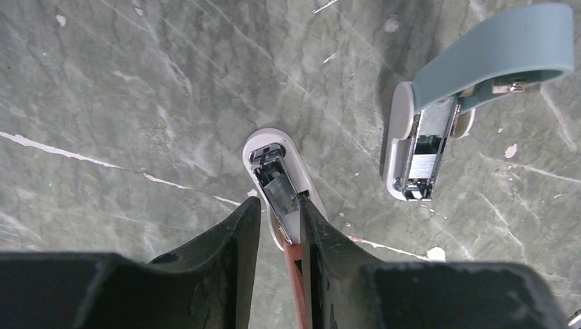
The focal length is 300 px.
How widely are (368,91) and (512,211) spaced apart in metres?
0.12

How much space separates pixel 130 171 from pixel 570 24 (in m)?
0.19

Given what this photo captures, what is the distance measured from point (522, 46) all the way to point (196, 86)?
4.95 inches

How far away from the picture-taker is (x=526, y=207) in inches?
6.92

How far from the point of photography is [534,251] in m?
0.19

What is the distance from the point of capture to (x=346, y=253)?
0.08 metres

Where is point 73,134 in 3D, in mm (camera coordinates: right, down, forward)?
(-115, -16, 159)

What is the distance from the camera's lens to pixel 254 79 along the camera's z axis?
143 mm

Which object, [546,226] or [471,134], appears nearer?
[471,134]

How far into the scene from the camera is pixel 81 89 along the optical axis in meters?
0.15

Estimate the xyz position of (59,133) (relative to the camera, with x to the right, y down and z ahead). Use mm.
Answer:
(-123, -17, 159)

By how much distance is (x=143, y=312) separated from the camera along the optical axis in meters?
0.04

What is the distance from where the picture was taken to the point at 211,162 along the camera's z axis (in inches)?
6.50

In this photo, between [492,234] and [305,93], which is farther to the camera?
[492,234]

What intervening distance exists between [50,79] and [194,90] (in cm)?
7.0

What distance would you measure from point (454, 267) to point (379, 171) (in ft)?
0.45

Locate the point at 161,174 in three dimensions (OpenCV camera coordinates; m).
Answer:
(-0.073, 0.006, 0.170)

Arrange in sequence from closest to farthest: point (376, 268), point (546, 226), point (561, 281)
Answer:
point (376, 268), point (546, 226), point (561, 281)

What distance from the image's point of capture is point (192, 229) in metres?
0.19

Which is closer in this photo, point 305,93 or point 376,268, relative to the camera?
point 376,268

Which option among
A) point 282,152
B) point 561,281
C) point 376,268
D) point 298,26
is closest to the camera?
point 376,268

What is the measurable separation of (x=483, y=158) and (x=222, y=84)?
142mm

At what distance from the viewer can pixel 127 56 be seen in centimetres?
13.9
